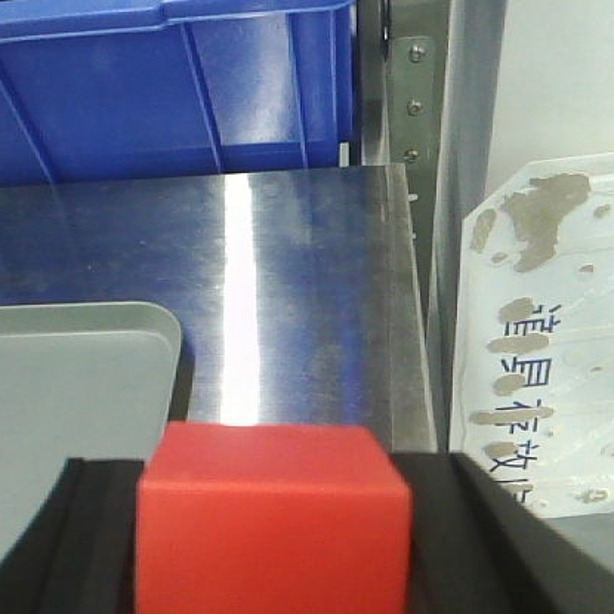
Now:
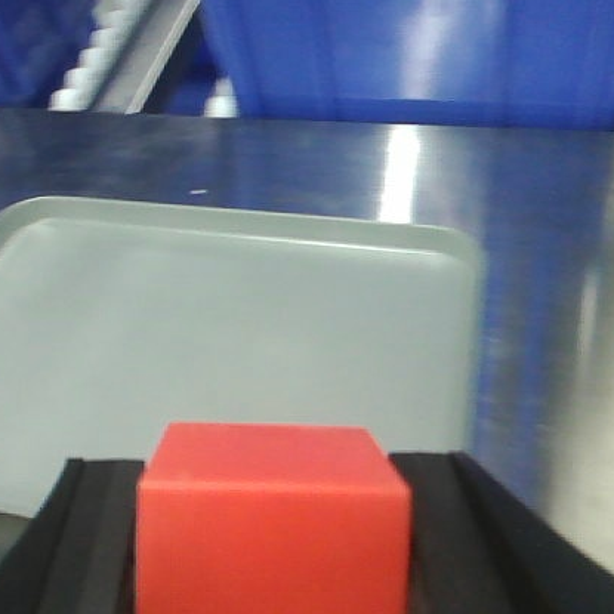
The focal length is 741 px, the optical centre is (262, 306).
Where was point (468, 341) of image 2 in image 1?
hidden
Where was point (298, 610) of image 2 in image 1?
moved
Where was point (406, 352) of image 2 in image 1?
hidden
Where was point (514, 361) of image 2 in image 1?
hidden
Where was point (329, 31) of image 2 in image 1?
[27, 90]
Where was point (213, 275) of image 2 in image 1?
out of view
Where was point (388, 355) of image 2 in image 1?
hidden
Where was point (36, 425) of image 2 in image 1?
out of view
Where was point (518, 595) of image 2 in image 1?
on the gripper
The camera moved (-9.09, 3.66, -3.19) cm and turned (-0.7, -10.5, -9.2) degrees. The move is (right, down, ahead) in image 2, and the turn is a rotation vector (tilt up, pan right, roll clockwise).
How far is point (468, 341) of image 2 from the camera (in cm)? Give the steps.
Same point in image 1: hidden, so can't triangulate
Depth ≈ 40.5 cm
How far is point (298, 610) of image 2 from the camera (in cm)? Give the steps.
Same point in image 1: it moved, so can't triangulate
Depth ≈ 8.6 cm
